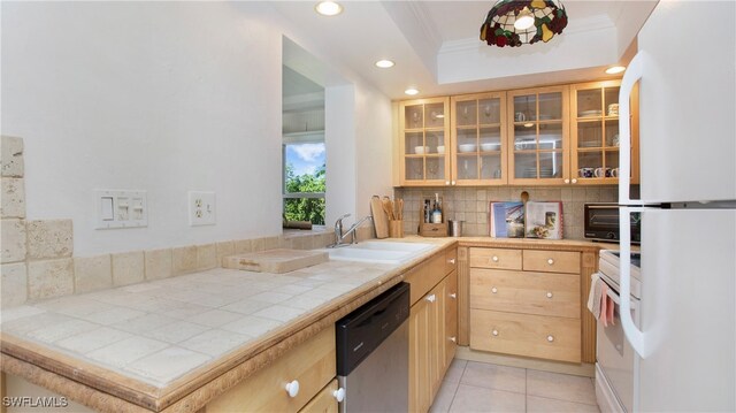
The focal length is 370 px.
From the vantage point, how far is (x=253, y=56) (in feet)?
5.21

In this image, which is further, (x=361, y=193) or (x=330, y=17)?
(x=361, y=193)

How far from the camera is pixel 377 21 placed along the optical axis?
1788 millimetres

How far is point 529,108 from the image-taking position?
2.88 m

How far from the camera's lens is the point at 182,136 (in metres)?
1.27

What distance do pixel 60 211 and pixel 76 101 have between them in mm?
290

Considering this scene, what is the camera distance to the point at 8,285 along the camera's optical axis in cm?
83

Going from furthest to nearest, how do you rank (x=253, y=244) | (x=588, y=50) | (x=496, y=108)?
(x=496, y=108) > (x=588, y=50) > (x=253, y=244)

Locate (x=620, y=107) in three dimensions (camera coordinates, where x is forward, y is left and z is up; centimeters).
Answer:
(99, -68, 27)

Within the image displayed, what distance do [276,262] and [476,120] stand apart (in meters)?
2.30

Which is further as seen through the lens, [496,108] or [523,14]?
[496,108]

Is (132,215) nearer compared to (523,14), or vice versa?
(132,215)

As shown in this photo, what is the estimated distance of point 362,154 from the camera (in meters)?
2.62

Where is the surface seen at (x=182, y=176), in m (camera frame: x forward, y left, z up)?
(1.27, 0.64, 0.10)

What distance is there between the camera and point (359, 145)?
2.56 metres

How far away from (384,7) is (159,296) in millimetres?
1499

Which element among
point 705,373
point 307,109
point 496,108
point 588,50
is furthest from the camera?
point 307,109

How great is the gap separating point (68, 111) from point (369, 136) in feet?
6.49

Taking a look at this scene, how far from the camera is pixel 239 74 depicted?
4.98ft

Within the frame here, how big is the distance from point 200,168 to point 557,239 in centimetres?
261

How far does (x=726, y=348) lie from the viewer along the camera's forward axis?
55 cm

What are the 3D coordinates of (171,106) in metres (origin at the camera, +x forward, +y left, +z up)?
(1.23, 0.66, 0.34)

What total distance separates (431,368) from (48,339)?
1739 mm
